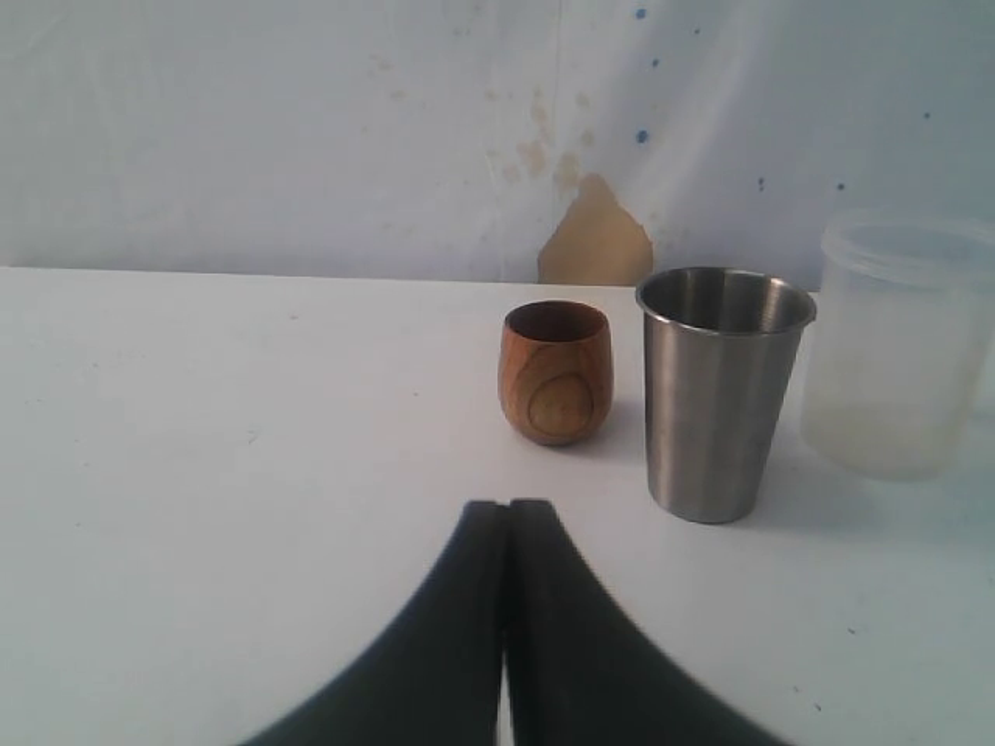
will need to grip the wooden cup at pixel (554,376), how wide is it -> Approximately 7.0 cm.
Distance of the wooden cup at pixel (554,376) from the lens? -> Approximately 46.0 cm.
